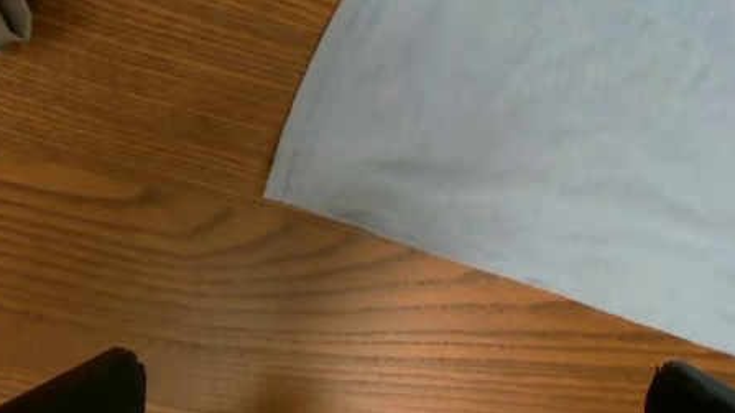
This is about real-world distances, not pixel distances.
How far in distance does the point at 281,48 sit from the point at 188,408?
0.200 metres

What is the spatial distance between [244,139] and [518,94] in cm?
13.2

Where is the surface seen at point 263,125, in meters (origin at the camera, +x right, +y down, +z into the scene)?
(-0.049, -0.038, 0.256)

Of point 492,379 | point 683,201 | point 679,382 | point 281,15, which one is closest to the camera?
point 679,382

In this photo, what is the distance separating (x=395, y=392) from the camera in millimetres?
297

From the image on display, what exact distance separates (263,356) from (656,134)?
0.760ft

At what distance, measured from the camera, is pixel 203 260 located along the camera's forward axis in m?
0.276

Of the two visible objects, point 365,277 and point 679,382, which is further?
point 365,277

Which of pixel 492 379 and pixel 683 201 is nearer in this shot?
pixel 683 201

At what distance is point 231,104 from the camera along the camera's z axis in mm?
253

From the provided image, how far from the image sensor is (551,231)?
26.9cm

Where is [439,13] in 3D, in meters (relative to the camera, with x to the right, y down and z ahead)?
(0.033, -0.088, 0.239)

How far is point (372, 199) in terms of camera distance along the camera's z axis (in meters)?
0.265

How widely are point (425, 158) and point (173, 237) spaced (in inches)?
5.15

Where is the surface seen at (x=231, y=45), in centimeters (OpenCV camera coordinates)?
(-6.2, -7.3, 24.5)

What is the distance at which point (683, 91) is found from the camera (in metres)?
0.247

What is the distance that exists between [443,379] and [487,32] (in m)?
0.184

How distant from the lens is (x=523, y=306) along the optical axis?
0.282m

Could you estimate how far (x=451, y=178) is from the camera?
0.857 feet

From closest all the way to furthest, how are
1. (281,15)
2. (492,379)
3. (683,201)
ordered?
(281,15) → (683,201) → (492,379)

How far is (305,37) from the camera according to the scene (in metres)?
0.244

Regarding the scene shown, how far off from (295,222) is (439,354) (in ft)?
0.349
